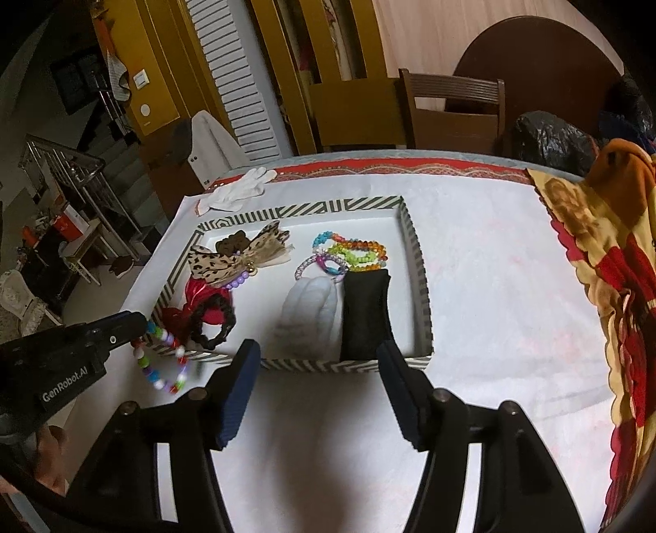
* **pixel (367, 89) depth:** 692 millimeters.
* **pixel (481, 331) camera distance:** 216 millimeters.
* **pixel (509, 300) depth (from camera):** 225 millimeters.
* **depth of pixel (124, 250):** 1941 millimeters.
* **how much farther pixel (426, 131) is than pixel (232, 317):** 400 millimeters.
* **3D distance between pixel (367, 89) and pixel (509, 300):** 843 millimeters.
